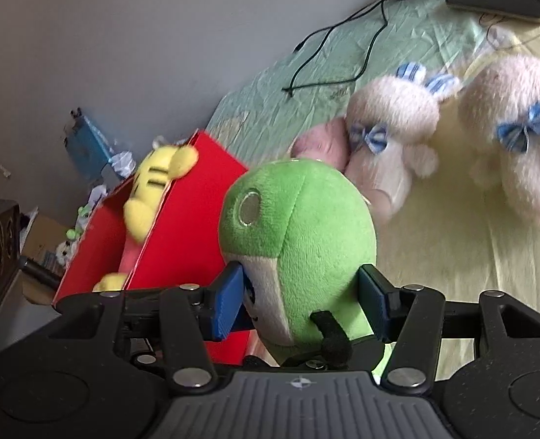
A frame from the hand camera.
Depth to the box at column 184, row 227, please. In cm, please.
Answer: From the viewpoint of this photo, the box at column 184, row 227 is 31.1 centimetres away.
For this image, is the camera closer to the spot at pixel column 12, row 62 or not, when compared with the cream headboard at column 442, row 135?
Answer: I don't see a cream headboard.
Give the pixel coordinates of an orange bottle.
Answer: I don't see an orange bottle.
